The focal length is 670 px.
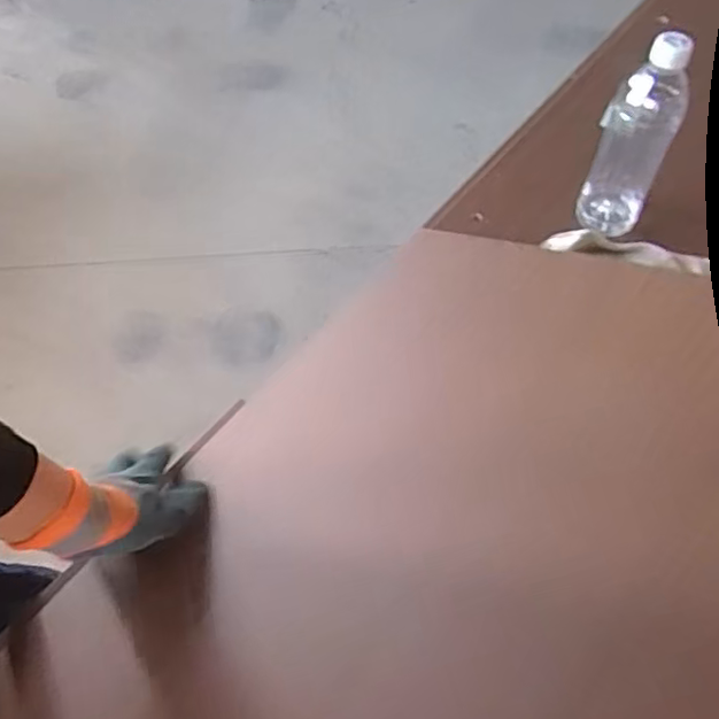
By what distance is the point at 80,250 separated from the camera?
170.6 centimetres

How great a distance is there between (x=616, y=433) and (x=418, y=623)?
0.654 feet

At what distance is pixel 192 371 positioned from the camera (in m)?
1.468

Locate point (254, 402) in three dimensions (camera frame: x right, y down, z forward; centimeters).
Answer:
(-10.3, 4.2, 65.1)

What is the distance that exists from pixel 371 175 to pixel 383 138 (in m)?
0.176

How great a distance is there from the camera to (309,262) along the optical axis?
1.666m

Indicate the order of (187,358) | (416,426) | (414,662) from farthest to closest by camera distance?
(187,358), (416,426), (414,662)

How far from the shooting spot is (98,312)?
1668 mm

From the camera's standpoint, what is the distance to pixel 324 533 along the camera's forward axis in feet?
1.739

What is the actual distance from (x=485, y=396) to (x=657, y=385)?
13.3 centimetres

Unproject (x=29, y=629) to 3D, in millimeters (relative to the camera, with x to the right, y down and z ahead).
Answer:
(-271, 222, 547)

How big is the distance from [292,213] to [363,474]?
1.286 m

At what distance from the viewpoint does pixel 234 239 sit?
169.5cm

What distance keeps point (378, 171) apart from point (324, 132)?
0.265 m

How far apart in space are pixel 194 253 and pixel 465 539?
1.361m

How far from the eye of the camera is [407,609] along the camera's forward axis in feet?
1.513

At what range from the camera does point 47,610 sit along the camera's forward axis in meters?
0.553

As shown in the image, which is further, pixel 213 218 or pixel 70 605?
pixel 213 218

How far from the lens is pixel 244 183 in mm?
1884

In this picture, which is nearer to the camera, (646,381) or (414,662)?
(414,662)

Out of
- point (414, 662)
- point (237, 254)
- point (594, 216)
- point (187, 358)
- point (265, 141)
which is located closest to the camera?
point (414, 662)

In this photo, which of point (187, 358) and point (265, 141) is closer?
point (187, 358)

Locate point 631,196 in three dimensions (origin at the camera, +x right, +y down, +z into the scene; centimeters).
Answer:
(30.2, -18.1, 74.2)
